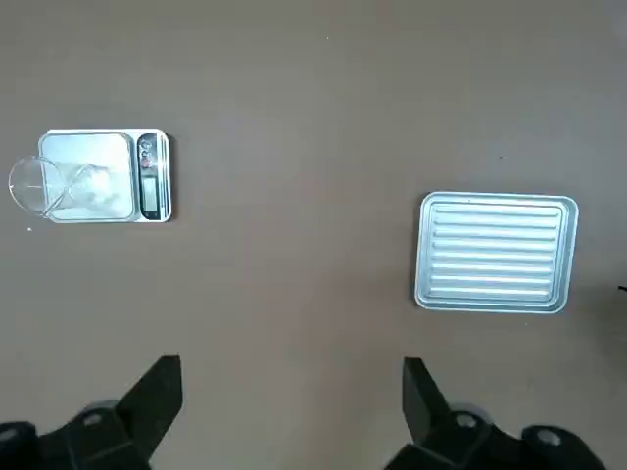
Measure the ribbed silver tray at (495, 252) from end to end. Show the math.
Real size: about 25.8 cm
Endpoints: (417, 249), (572, 255)
Apparent size = sqrt((572 - 417)^2 + (255 - 249)^2) = 155 px
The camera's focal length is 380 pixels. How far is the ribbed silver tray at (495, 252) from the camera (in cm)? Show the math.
Depth = focal length * real size / apparent size = 380 * 25.8 / 155 = 63.3 cm
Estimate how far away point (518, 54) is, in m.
0.591
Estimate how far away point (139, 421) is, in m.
0.108
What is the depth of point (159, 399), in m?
0.120
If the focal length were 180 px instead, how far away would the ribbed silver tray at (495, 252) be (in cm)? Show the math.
Depth = focal length * real size / apparent size = 180 * 25.8 / 155 = 30.0 cm
